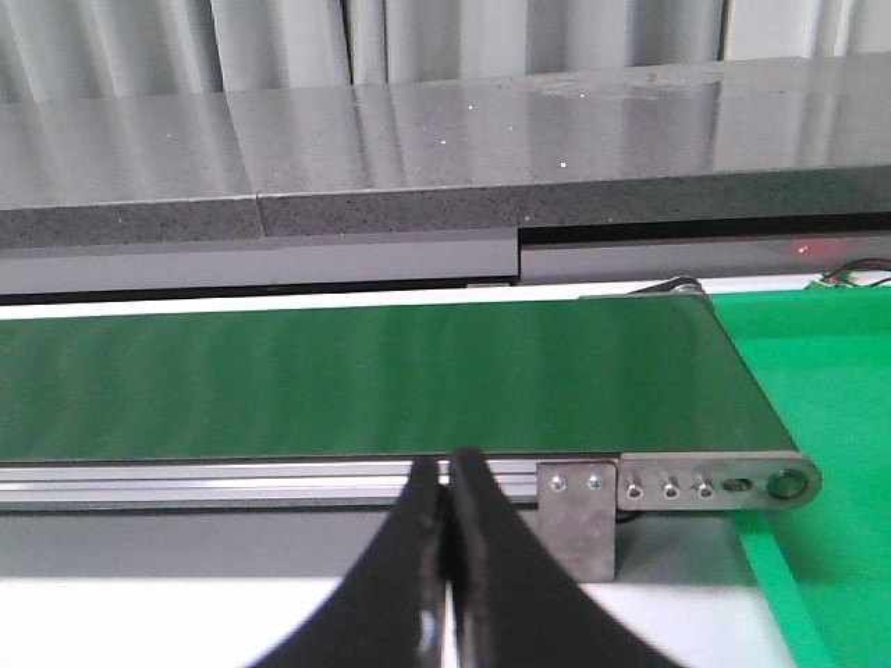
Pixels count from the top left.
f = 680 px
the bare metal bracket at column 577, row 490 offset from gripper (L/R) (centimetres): right by 5.5
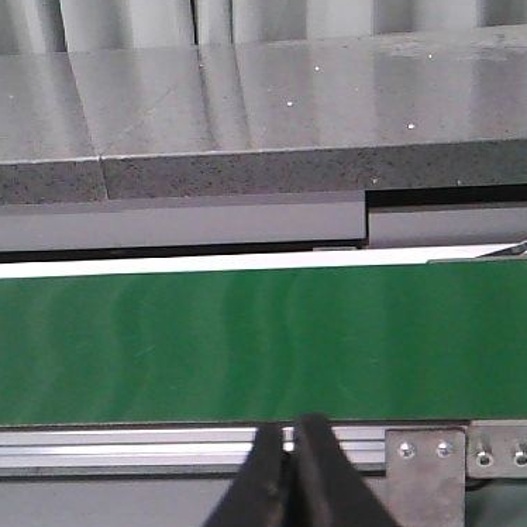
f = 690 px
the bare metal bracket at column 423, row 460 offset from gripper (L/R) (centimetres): right by 5.5
